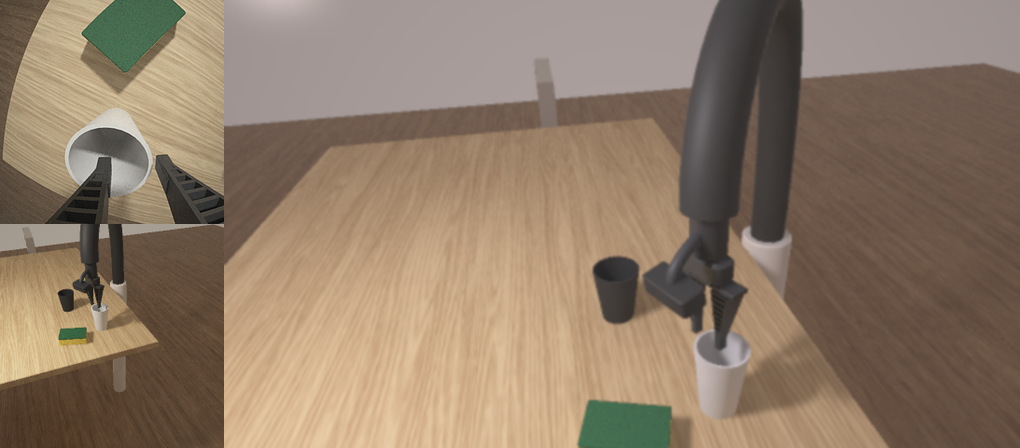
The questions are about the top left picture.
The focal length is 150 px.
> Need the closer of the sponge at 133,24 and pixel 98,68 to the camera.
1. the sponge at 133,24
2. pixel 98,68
1. the sponge at 133,24
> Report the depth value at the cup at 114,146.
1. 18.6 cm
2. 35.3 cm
1. 18.6 cm
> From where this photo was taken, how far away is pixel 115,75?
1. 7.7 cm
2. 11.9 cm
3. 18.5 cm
3. 18.5 cm
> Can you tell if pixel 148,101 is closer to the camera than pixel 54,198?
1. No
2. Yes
2. Yes
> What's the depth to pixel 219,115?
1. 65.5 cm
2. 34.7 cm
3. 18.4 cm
3. 18.4 cm
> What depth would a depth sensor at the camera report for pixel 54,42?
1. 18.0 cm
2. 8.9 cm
1. 18.0 cm
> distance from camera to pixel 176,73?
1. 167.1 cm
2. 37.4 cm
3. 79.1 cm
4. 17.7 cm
4. 17.7 cm
